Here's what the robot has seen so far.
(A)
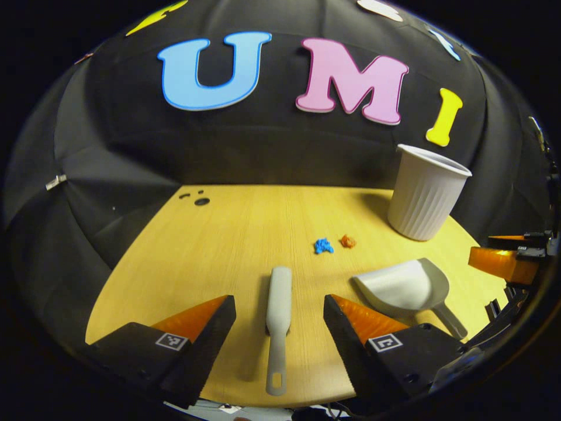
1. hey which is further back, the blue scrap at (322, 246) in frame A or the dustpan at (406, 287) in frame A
the blue scrap
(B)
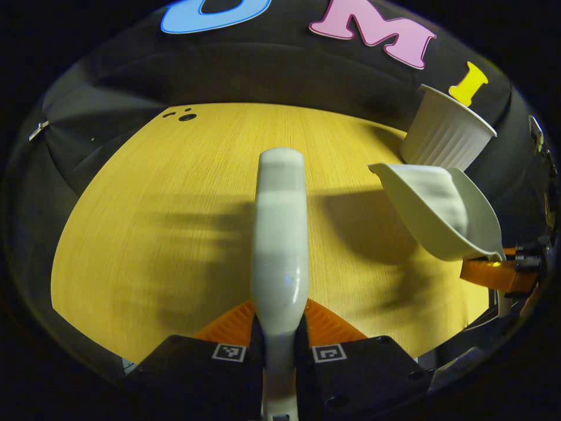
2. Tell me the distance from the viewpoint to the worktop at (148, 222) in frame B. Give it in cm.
21.9 cm
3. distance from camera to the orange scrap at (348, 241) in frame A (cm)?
42.0 cm
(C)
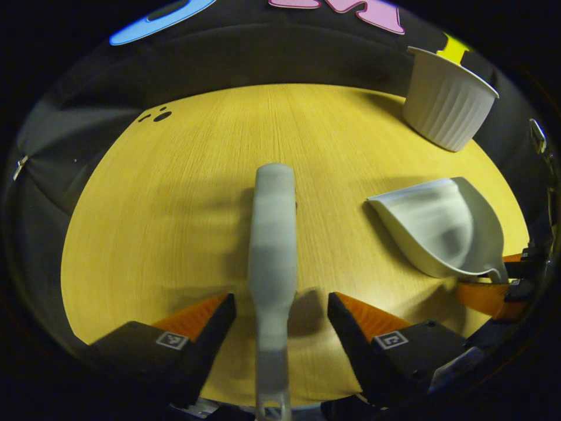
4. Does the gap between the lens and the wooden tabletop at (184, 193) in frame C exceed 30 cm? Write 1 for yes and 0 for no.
0
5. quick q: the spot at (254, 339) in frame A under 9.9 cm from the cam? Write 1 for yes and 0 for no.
0
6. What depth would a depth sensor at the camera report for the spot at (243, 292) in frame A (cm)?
30.0 cm
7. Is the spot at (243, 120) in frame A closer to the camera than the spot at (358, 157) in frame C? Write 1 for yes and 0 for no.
0
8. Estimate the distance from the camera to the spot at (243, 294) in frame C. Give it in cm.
16.2 cm
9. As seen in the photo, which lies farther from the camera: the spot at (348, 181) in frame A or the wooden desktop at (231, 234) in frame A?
the spot at (348, 181) in frame A
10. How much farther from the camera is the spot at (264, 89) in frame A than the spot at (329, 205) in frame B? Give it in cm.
13.6 cm
